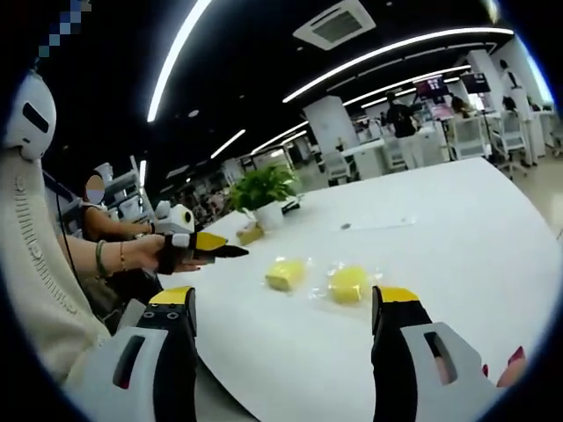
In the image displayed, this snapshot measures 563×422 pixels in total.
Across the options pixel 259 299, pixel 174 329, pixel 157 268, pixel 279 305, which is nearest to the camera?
pixel 174 329

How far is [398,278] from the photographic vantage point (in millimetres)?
311

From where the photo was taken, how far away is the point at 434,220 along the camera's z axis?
40.2cm

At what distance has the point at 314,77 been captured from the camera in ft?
11.500

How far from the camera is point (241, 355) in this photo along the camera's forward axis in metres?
0.278

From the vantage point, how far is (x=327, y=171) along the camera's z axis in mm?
3702

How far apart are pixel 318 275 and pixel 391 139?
297.0 centimetres

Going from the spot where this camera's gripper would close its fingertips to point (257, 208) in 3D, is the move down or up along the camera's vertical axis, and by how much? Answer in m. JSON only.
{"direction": "up", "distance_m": 0.051}

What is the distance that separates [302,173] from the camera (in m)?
5.825

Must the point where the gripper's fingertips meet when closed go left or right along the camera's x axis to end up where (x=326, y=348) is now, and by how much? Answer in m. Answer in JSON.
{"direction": "right", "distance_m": 0.062}

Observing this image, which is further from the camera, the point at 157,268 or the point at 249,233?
the point at 249,233

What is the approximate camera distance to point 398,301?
0.237 ft

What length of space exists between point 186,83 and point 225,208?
4141 millimetres

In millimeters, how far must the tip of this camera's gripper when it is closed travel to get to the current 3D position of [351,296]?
252

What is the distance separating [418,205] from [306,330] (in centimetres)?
53.4

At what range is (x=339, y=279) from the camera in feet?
1.147

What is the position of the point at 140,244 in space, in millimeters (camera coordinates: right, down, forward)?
(-274, 71, 276)

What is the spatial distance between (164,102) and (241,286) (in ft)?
11.008

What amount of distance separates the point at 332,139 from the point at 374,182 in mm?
5094

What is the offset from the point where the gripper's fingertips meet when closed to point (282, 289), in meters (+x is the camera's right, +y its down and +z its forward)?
(-0.012, 0.159, 0.327)

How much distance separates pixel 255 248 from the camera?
0.809 metres

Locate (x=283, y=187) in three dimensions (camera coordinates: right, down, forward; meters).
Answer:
(0.004, -0.105, 0.959)

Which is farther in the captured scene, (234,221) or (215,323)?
(234,221)

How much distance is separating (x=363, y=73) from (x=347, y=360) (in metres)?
6.125

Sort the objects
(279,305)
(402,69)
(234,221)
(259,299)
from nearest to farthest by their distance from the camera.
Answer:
(279,305)
(259,299)
(234,221)
(402,69)

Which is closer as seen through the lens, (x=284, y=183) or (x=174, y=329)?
(x=174, y=329)

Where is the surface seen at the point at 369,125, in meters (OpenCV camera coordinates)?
(2.664, -2.537, 4.862)
